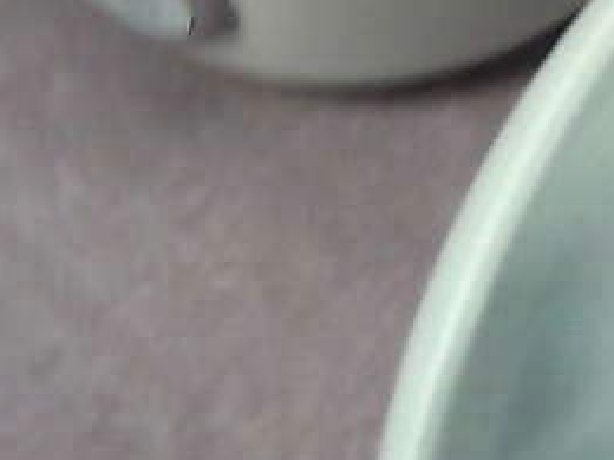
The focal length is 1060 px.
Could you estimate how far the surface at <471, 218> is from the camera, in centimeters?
9 centimeters
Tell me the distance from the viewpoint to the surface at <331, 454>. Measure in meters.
0.33 meters
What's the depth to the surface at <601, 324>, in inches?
6 inches
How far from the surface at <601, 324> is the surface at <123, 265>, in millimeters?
258 millimeters
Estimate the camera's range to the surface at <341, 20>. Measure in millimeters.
319 millimeters
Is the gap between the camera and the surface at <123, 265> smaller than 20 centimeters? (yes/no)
no
